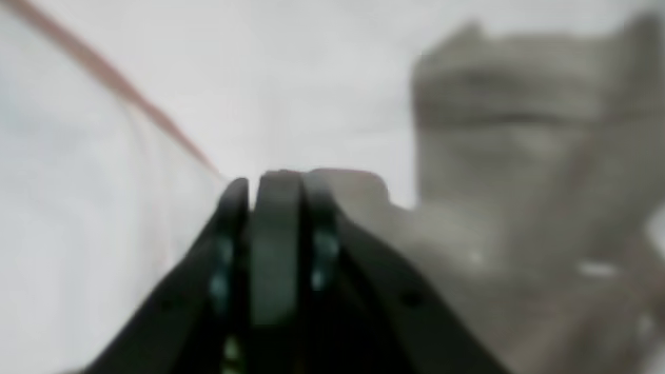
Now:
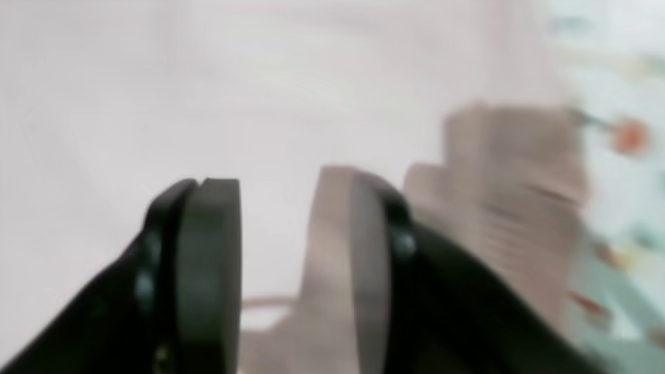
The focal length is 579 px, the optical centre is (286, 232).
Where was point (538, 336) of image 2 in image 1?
on the gripper
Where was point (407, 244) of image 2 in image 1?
on the gripper
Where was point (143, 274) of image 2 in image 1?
on the gripper
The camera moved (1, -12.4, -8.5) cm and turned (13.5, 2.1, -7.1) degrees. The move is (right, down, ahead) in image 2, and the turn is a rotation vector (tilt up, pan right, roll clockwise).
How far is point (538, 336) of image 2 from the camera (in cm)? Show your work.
In image 1: it moves with the camera, so can't triangulate
Depth ≈ 7.3 cm
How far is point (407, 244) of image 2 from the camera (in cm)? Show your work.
In image 1: it moves with the camera, so can't triangulate
Depth ≈ 9.2 cm
